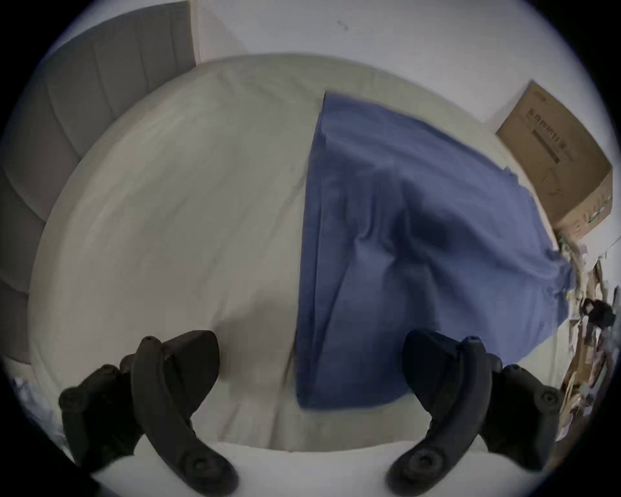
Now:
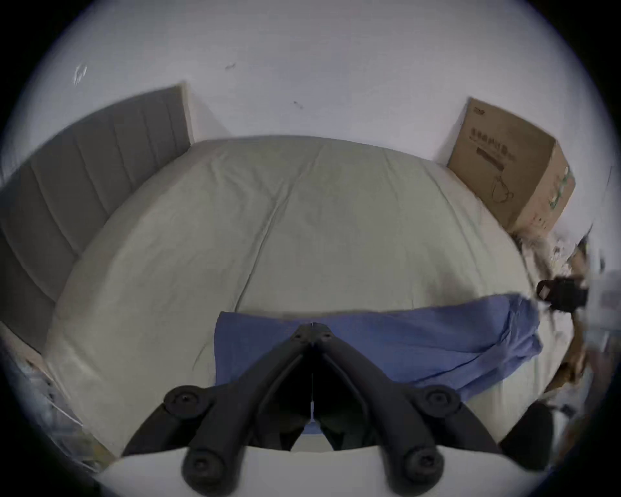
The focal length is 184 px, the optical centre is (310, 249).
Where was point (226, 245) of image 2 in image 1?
[255, 177]
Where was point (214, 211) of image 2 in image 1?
[229, 120]
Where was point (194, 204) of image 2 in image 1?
[194, 114]
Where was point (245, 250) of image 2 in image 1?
[299, 190]
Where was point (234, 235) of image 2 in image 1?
[272, 158]
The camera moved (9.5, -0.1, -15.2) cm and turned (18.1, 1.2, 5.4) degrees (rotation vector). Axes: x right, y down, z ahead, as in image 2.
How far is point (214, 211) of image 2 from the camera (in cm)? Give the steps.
Match in image 1: (229, 120)
Lens distortion: too large to triangulate
Depth by eye ≈ 35.8 cm
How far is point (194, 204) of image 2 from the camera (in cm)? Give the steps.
Match in image 1: (194, 114)
Lens distortion: too large to triangulate
Depth by eye ≈ 37.3 cm
